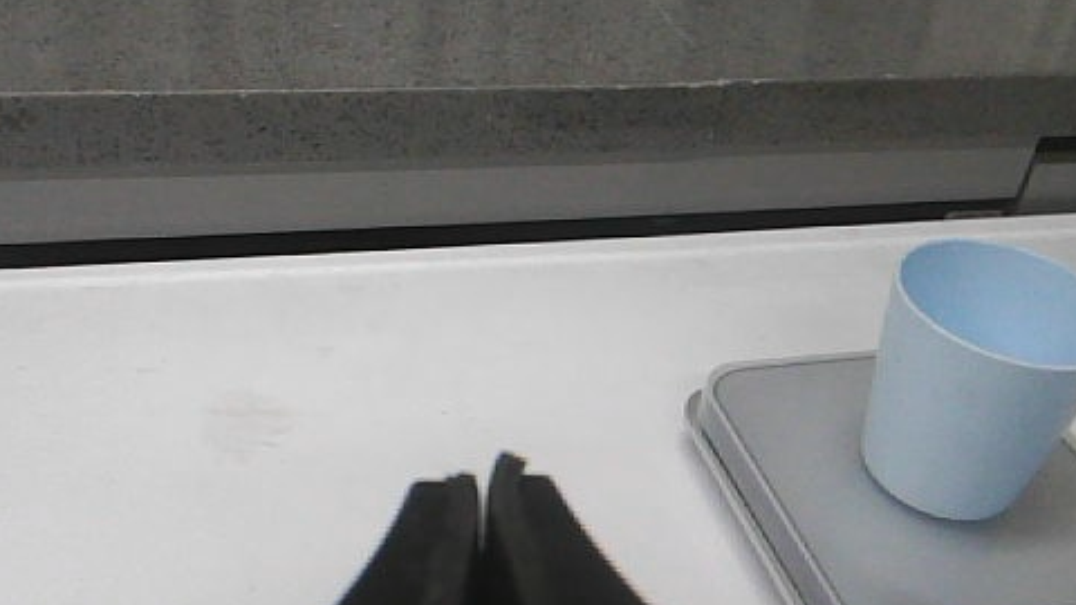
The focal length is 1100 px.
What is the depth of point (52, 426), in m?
0.468
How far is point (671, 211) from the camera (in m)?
0.634
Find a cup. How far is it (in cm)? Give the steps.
Position in the image: (958, 417)
Opposite edges: (941, 515), (1029, 252)
Apparent span = sqrt((1029 - 941)^2 + (515 - 252)^2) = 277 px
True span: about 10.0 cm
Distance = focal length * true span / apparent span = 1100 * 10.0 / 277 = 39.7 cm
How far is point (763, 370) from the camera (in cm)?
47.6
